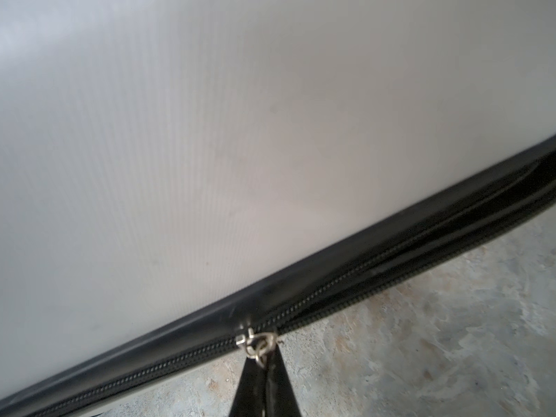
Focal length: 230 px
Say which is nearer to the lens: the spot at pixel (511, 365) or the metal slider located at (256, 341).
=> The metal slider located at (256, 341)
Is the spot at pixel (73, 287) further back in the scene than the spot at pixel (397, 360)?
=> No
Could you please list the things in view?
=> White panel, black zip, metal slider, dark gripper tips, mottled grey surface
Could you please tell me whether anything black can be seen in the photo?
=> Yes, there is.
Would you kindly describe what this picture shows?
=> A close view of a smooth, whitish item with a black zip along its edge, partly open, with dark gripper tips at the metal slider and a mottled grey surface beneath.
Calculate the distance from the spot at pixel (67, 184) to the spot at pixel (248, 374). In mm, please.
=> 66mm
